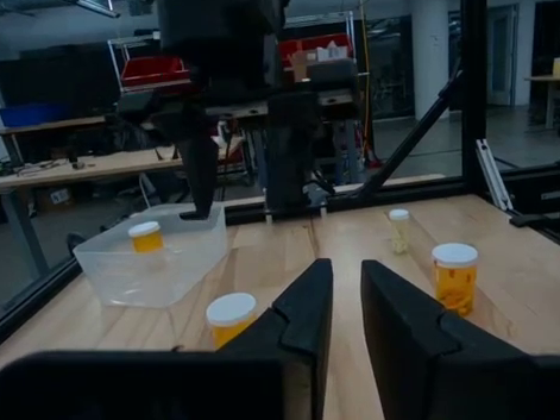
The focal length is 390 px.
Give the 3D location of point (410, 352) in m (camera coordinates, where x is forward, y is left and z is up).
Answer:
(0.065, -0.023, -0.025)

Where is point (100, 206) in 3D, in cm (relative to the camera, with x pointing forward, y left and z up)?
(461.5, 204.3, 3.9)

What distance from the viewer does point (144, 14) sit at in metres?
4.689

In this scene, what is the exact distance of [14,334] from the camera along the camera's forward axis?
0.503 m

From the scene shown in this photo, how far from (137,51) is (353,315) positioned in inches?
198.97

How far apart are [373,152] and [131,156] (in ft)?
8.798

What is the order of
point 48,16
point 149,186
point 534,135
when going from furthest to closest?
1. point 48,16
2. point 534,135
3. point 149,186

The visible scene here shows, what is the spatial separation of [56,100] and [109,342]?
5190 mm

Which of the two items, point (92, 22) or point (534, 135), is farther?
point (92, 22)

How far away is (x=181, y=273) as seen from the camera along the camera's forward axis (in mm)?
524

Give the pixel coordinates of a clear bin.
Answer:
(174, 276)

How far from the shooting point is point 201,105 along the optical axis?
0.973 feet

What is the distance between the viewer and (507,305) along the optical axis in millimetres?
392

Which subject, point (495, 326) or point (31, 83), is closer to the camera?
point (495, 326)

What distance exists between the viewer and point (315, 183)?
2.761 feet

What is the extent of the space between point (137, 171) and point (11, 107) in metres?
3.088

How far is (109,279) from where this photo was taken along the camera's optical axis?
1.705 feet

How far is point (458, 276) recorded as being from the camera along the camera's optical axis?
374 millimetres
